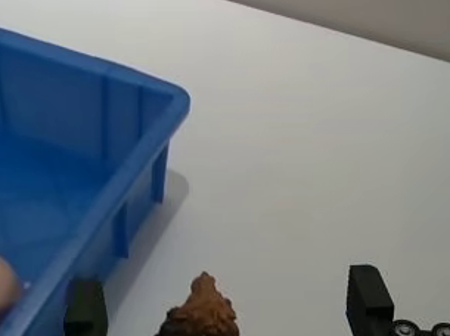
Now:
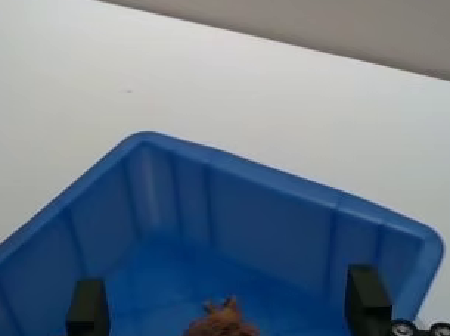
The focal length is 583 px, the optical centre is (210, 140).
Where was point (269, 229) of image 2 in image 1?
[52, 101]
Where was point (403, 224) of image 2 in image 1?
[159, 85]
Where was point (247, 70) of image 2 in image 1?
out of view
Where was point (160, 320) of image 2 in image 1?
out of view
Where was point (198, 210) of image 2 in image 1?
out of view
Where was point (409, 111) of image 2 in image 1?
[193, 23]
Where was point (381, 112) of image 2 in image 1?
[169, 23]
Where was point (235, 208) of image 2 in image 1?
[21, 83]
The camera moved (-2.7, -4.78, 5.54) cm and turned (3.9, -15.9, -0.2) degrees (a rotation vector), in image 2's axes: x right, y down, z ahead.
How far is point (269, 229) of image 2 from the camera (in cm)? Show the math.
In image 1: (52, 101)
Lens distortion: small
With the camera's turn undone = (52, 101) rotated by (-3.9, 15.9, 0.2) degrees = (218, 141)
Shift in y = 141 − 229 = -88 px
Pixels from centre = 141 − 140 = 1 px
Depth = (focal length × move down − pixels from centre × move ahead) ÷ shift = (583 × (-4.78) − 1 × 5.54) ÷ (-88) = (-2786.74 − 5.54) ÷ (-88) = -2792.28 ÷ (-88) = 31.7 cm
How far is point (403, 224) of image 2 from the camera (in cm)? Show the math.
In image 1: (159, 85)
Lens distortion: small
With the camera's turn undone = (159, 85) rotated by (-3.9, 15.9, 0.2) degrees = (322, 125)
Shift in y = 125 − 224 = -99 px
Pixels from centre = 125 − 140 = -15 px
Depth = (focal length × move down − pixels from centre × move ahead) ÷ shift = (583 × (-4.78) − (-15) × 5.54) ÷ (-99) = (-2786.74 − (-83.1)) ÷ (-99) = -2703.64 ÷ (-99) = 27.3 cm
